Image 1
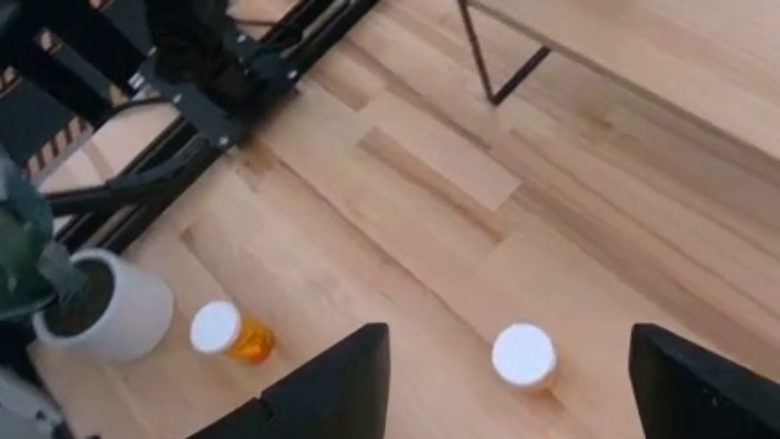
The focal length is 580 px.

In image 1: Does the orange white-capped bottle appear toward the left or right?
left

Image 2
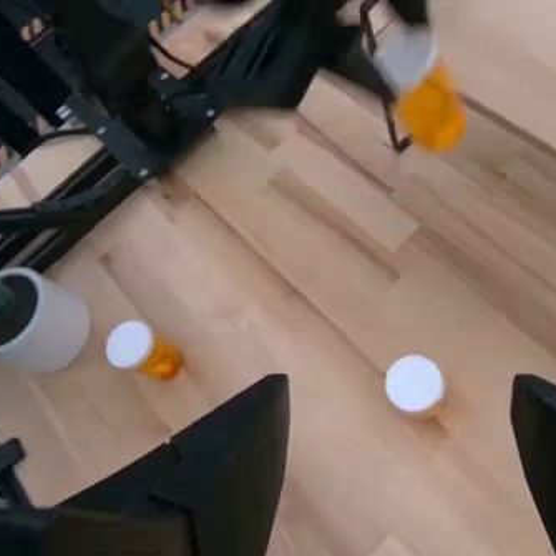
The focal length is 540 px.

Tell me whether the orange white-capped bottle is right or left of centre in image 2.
right

